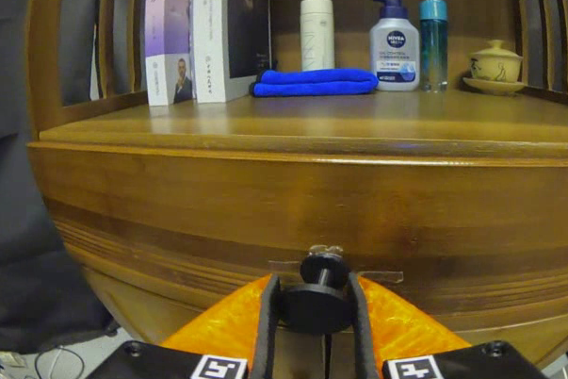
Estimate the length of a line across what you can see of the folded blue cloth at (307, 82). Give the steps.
Real span ≈ 13.3 cm
Endpoints: (255, 84), (376, 81)
Apparent span = √((376 − 255)² + (84 − 81)²) = 121 px
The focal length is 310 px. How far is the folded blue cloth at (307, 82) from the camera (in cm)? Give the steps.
Distance = focal length × real span / apparent span = 310 × 13.3 / 121 = 34.1 cm
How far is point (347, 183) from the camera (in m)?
0.143
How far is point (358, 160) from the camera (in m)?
0.140
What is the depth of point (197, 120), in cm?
20.7
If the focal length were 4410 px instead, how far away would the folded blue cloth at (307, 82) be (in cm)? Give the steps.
Distance = focal length × real span / apparent span = 4410 × 13.3 / 121 = 484.7 cm
